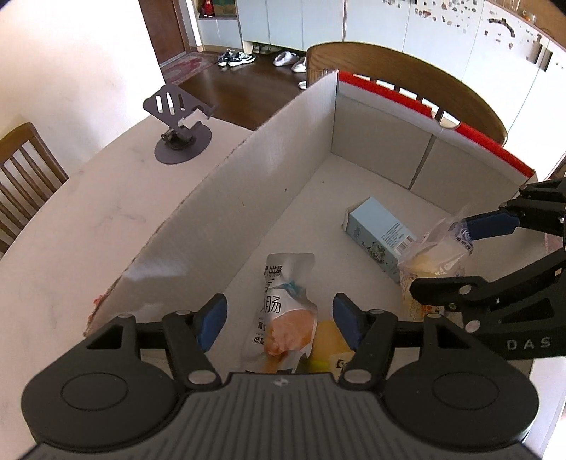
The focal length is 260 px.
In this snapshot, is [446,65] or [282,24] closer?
[446,65]

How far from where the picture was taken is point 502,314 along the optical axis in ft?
0.262

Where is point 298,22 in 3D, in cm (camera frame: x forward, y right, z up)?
(147.3, 12.6, 156.8)

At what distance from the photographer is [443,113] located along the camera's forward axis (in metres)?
0.428

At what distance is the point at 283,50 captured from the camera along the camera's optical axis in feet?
6.256

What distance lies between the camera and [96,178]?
1.029 feet

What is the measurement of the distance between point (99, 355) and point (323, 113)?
24.6cm

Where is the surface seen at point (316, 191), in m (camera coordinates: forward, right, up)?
(0.273, 0.037, 0.047)

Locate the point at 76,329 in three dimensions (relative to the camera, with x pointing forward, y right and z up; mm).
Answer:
(209, -220, -100)

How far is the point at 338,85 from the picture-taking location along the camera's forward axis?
21.7 centimetres

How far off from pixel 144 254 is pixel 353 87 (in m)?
0.217

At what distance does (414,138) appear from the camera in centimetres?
21.3

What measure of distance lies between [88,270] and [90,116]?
2.920ft

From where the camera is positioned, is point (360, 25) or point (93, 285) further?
point (360, 25)

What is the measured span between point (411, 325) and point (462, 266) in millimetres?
107

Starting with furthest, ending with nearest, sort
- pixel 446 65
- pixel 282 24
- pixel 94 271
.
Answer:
pixel 282 24 → pixel 446 65 → pixel 94 271

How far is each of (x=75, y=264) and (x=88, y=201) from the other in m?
0.095

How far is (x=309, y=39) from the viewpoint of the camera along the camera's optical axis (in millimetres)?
1558

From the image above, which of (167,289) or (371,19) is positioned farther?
(371,19)

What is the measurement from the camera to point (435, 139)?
19.8 centimetres

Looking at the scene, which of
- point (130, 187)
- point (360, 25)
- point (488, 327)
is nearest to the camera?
point (488, 327)

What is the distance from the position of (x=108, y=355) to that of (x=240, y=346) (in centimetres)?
15.1

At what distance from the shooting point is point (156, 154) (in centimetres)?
32.3
